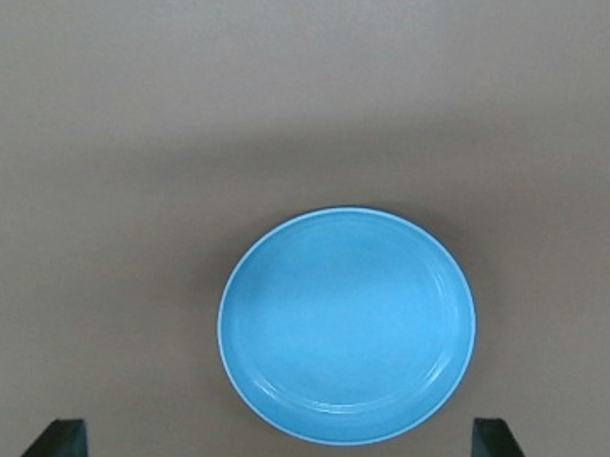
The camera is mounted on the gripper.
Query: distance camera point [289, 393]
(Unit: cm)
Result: 54 centimeters
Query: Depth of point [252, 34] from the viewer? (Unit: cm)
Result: 46 centimeters
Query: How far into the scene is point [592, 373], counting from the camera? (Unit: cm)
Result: 54 centimeters
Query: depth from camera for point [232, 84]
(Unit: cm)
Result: 47 centimeters
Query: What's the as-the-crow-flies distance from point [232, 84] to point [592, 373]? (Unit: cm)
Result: 38 centimeters
